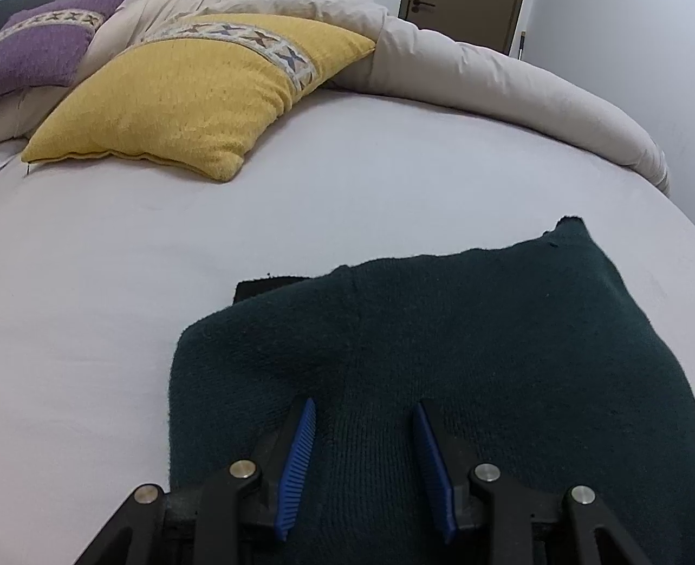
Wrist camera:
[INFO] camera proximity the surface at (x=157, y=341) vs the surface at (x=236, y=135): The surface at (x=157, y=341).
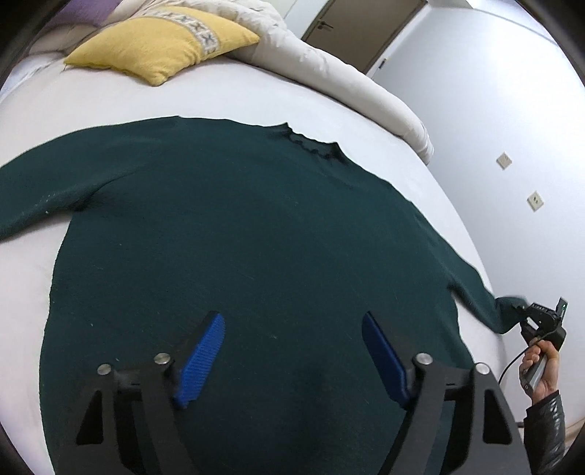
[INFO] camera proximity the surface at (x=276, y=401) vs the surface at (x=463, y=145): The surface at (x=276, y=401).
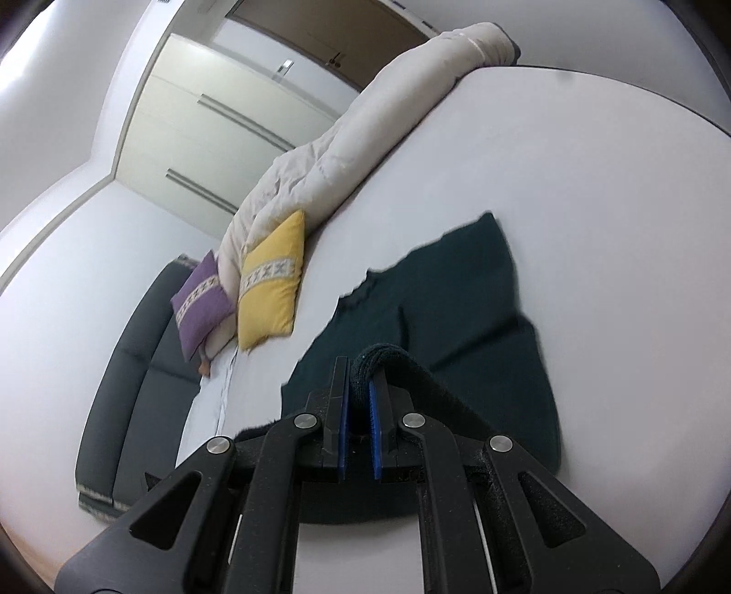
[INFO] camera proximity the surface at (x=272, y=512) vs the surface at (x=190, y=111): The surface at (x=272, y=512).
